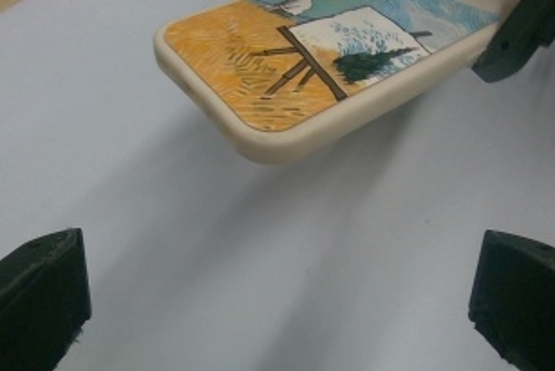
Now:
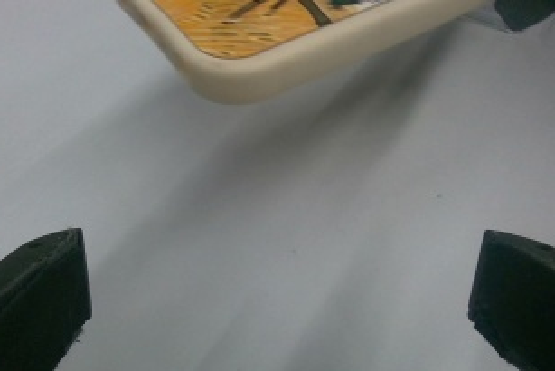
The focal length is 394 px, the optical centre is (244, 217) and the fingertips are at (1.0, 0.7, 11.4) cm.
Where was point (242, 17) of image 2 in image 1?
[276, 93]
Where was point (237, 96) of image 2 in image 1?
[276, 160]
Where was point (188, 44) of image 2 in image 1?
[236, 118]
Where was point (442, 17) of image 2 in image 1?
[431, 83]
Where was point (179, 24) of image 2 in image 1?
[226, 99]
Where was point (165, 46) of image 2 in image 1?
[212, 115]
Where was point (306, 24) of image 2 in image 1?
[328, 99]
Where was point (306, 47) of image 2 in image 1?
[330, 120]
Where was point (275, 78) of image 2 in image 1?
[307, 146]
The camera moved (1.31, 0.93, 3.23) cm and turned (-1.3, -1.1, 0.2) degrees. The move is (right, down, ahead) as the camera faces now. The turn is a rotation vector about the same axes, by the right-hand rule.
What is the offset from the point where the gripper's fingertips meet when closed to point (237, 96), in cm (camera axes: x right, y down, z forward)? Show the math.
Same point in image 1: (276, 160)
Lens distortion: small
With the camera's turn undone = (276, 160) rotated by (1.3, 1.1, -0.2) degrees = (284, 151)
Parallax in y = 151 − 96 = 55 px
Pixels from centre = 151 − 217 = -66 px
Depth = (focal length × move down − pixels from centre × move ahead) ÷ parallax = (394 × 0.93 − (-66) × 3.23) ÷ 55 = (366.42 − (-213.18)) ÷ 55 = 579.6 ÷ 55 = 10.5 cm
Right of the camera = (x − centre x) × depth ÷ focal length = (237 − 244) × 10.5 ÷ 394 = -0.2 cm
Down from the camera = (y − centre y) × depth ÷ focal length = (96 − 217) × 10.5 ÷ 394 = -3.2 cm
From the fingertips = (right, down, depth) − fingertips = (-0.2, -3.2, 10.5) − (1.0, 0.7, 11.4) = (-1.2, -3.9, -0.9) cm
Would closing now pinch that exact spot? no
